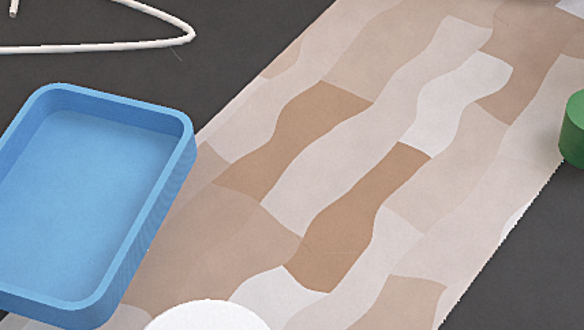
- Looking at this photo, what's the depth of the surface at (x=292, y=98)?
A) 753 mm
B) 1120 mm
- A
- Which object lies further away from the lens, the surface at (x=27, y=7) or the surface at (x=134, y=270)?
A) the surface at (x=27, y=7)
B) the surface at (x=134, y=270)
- A
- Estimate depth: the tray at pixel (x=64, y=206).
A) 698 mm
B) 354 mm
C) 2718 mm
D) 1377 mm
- A
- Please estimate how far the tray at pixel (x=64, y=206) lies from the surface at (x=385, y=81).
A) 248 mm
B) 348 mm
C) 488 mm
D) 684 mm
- A
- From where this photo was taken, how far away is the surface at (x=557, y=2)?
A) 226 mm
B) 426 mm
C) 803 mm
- C
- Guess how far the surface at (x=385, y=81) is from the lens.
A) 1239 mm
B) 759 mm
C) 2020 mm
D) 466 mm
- B
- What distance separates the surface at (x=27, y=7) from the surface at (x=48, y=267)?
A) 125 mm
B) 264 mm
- B
